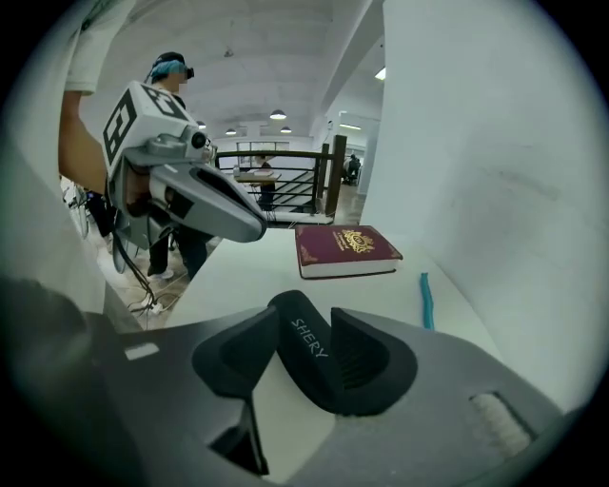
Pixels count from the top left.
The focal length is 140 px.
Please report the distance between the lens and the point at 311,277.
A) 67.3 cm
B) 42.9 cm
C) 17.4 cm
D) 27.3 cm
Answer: D
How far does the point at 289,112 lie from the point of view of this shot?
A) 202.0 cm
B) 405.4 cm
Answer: B
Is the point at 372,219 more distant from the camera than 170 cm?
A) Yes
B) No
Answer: B
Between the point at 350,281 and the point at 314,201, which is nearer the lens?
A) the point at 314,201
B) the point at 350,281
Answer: B
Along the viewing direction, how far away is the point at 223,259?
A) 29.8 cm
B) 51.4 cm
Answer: A
